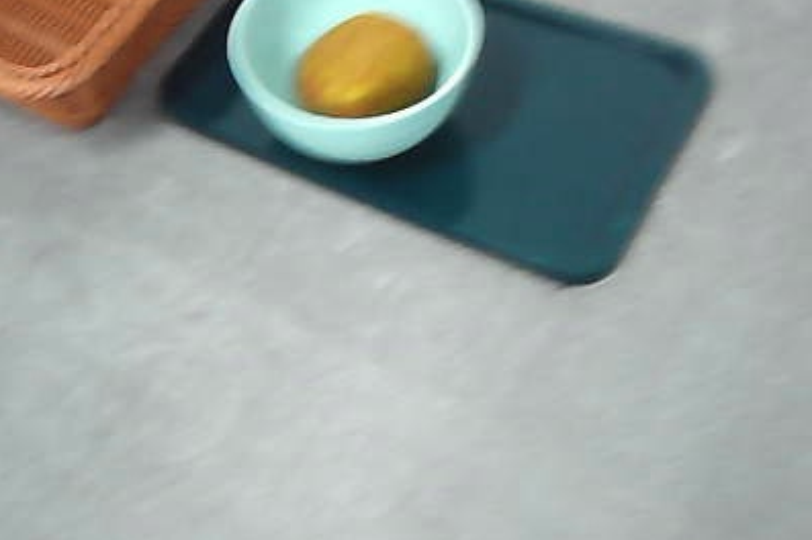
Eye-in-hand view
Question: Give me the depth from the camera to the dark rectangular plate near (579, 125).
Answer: The depth is 0.478 m.

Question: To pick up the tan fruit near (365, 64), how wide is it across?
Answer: Somewhere near 0.069 m.

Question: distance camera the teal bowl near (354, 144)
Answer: Estimated at 0.446 m.

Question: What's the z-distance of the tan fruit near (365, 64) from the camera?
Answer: It's roughly 0.453 m from the lens.

